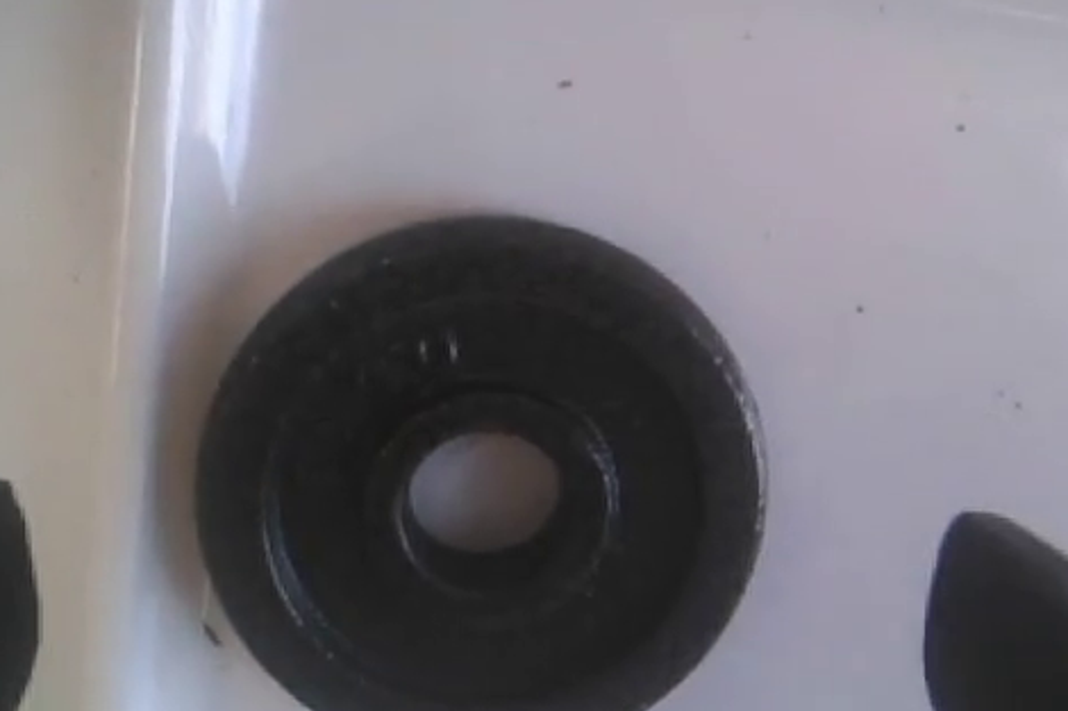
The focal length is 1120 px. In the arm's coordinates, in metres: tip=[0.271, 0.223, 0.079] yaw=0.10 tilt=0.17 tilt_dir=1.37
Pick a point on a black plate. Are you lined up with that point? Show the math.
Black plate: pixel (485, 491)
Spot straight below the gripper: (474, 450)
Gap right in the image ~ 0.002 m
Gap up in the image ~ -0.007 m
Image right, in the arm's axes = (cos(yaw), sin(yaw)) = (cos(0.10), sin(0.10)) = (0.995, 0.100)
Image up, in the arm's axes = (-sin(yaw), cos(yaw)) = (-0.100, 0.995)
Move = gap right * image right + gap up * image up = 0.002 * (0.995, 0.100) + (-0.007) * (-0.100, 0.995) = (0.003, -0.007) m
New position = tip + move = (0.271, 0.223) + (0.003, -0.007) = (0.274, 0.216) m
Length of the move = sqrt(0.003**2 + (-0.007)**2) = 0.008 m
Lined up (within 0.02 m)? 0.008 < 0.02, so yes
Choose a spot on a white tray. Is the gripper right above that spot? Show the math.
White tray: pixel (919, 137)
Spot straight below the gripper: (474, 450)
Gap right in the image ~ 0.072 m
Gap up in the image ~ 0.052 m
Image right, in the arm's axes = (cos(yaw), sin(yaw)) = (cos(0.10), sin(0.10)) = (0.995, 0.100)
Image up, in the arm's axes = (-sin(yaw), cos(yaw)) = (-0.100, 0.995)
Move = gap right * image right + gap up * image up = 0.072 * (0.995, 0.100) + 0.052 * (-0.100, 0.995) = (0.066, 0.059) m
New position = tip + move = (0.271, 0.223) + (0.066, 0.059) = (0.337, 0.282) m
Length of the move = sqrt(0.066**2 + 0.059**2) = 0.089 m
Lined up (within 0.02 m)? 0.089 >= 0.02, so no
